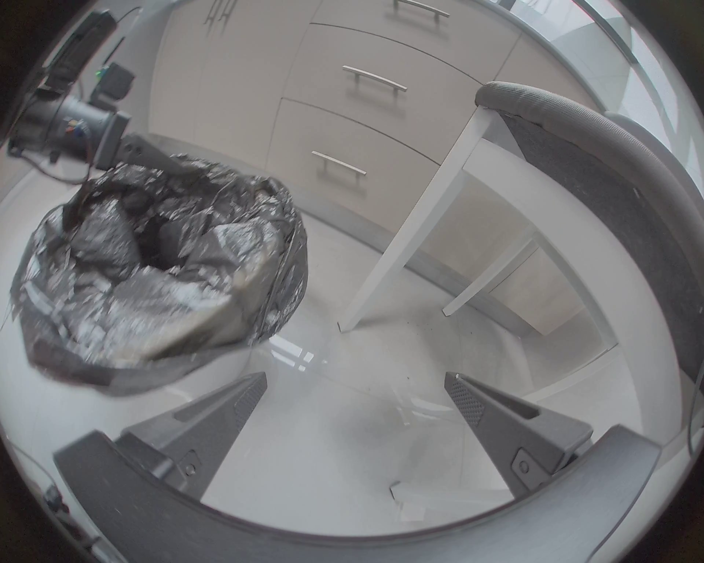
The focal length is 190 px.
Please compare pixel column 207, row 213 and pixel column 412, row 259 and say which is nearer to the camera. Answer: pixel column 207, row 213
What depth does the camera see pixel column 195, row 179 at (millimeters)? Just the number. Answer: 158
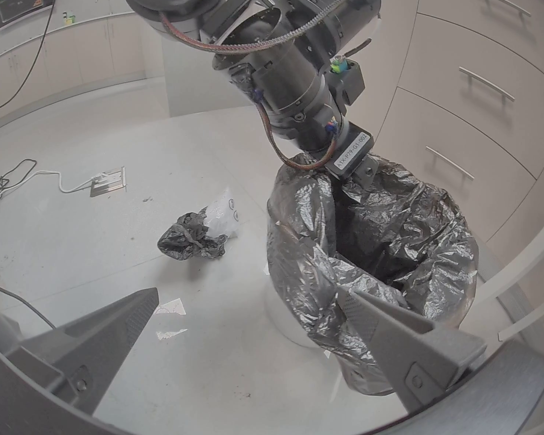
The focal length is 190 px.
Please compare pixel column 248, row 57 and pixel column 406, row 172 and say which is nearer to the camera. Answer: pixel column 248, row 57
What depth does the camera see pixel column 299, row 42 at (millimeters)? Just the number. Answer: 91
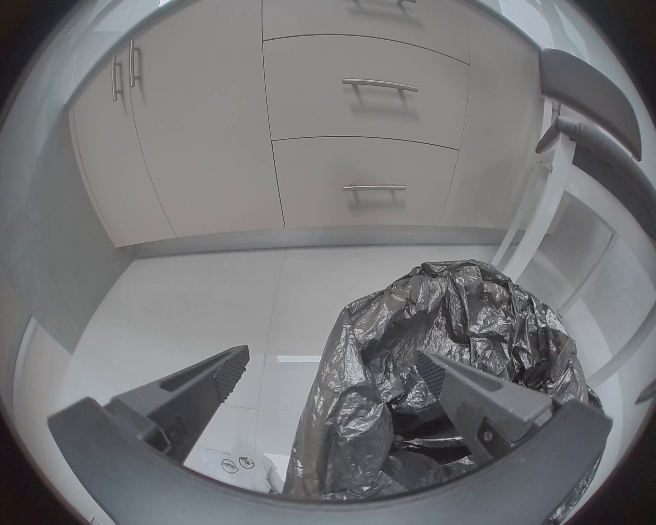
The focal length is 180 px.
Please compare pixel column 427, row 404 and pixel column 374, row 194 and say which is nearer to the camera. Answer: pixel column 427, row 404
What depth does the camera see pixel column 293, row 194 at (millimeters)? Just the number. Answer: 413
